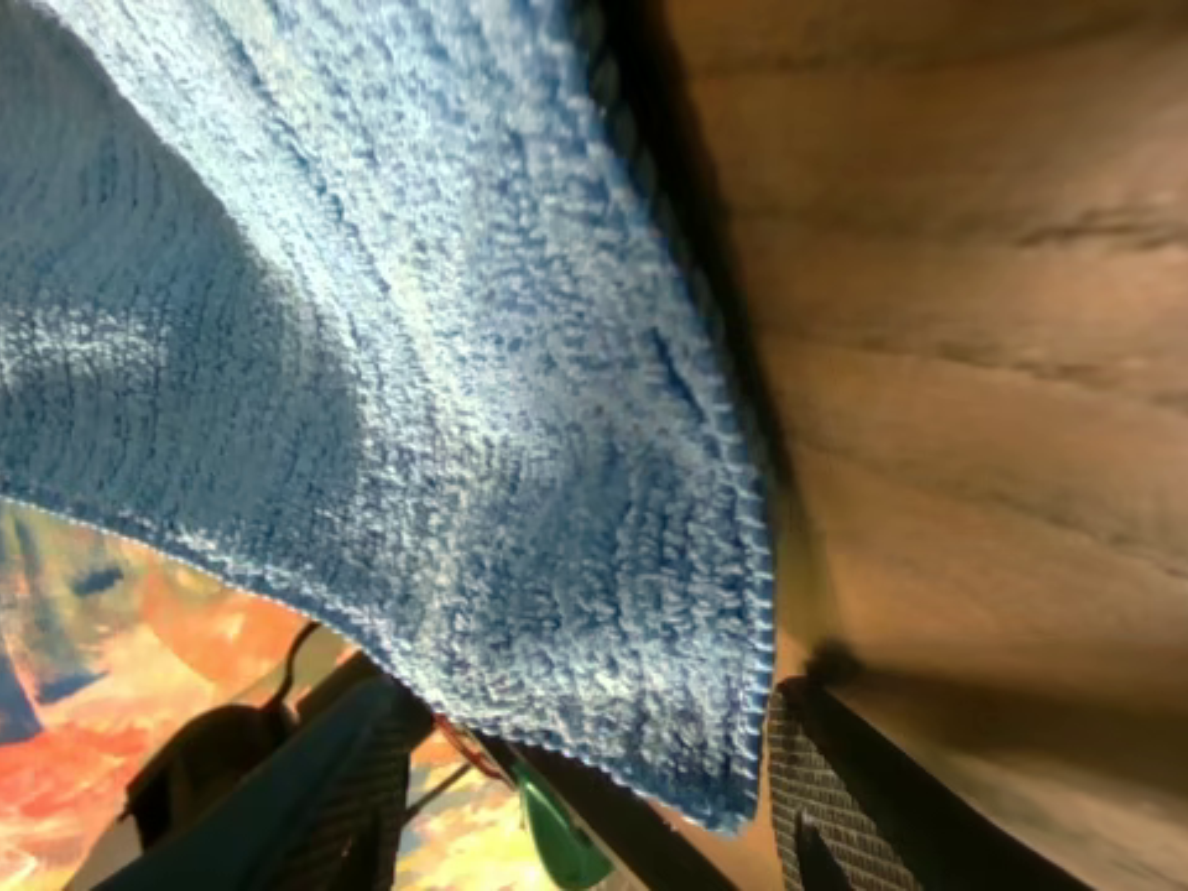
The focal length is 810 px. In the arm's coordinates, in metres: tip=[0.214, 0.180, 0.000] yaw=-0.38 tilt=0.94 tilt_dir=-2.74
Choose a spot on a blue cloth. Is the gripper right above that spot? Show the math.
Blue cloth: at (251, 295)
Where the gripper would land: (580, 736)
Gap right in the picture ≈ -0.084 m
Gap up in the picture ≈ 0.002 m
Picture right, in the arm's axes = (cos(yaw), sin(yaw)) = (cos(-0.38), sin(-0.38)) = (0.929, -0.371)
Picture up, in the arm's axes = (-sin(yaw), cos(yaw)) = (0.371, 0.929)
Move = gap right × picture right + gap up × picture up = -0.084 × (0.929, -0.371) + 0.002 × (0.371, 0.929) = (-0.077, 0.033) m
Goal = tip + move = (0.214, 0.180) + (-0.077, 0.033) = (0.137, 0.213) m
Distance to move = √((-0.077)² + 0.033²) = 0.084 m
Lined up (within 0.02 m)? 0.084 ≥ 0.02, so no
